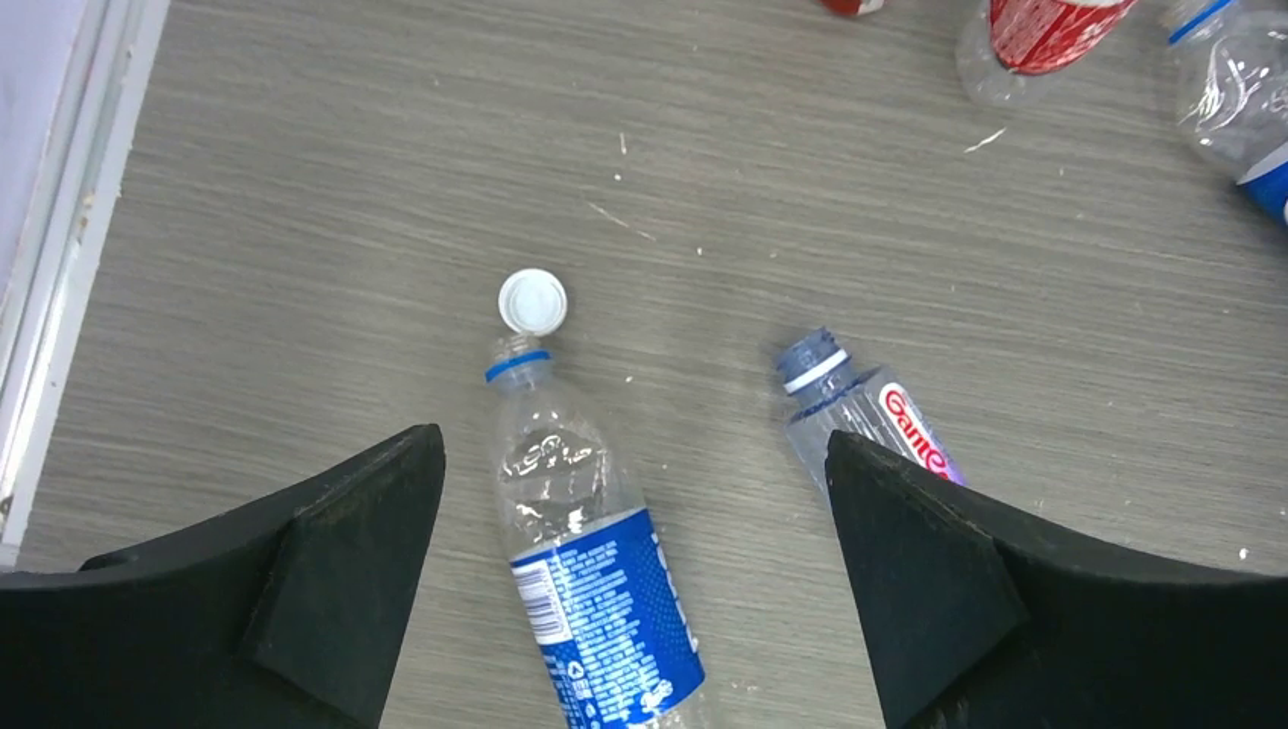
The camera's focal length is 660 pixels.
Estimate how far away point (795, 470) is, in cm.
31.9
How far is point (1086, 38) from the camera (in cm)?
26.9
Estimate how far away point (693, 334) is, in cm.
32.4
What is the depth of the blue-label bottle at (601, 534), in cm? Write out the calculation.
Actual size ≈ 6.2 cm
Edges: (511, 568), (651, 517)
Size in pixels = sqrt((651 - 511)^2 + (568 - 517)^2) = 149 px
Distance from the camera = focal length * actual size / size in pixels = 660 * 6.2 / 149 = 27.5 cm
